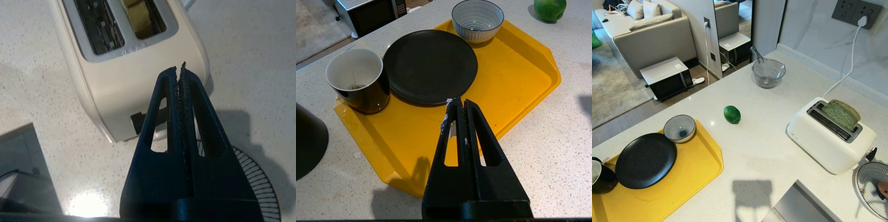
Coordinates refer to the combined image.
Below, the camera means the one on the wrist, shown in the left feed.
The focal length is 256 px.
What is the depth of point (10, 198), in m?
0.914
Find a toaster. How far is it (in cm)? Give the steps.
Pixel: (119, 78)
Endpoints: (62, 49), (182, 8)
Span in pixels = √((182 − 62)² + (49 − 8)²) = 127 px
Physical span ≈ 12.0 cm
Distance = focal length × physical span / span in pixels = 256 × 12.0 / 127 = 24.2 cm
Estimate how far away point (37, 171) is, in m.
0.361
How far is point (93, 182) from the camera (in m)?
0.351
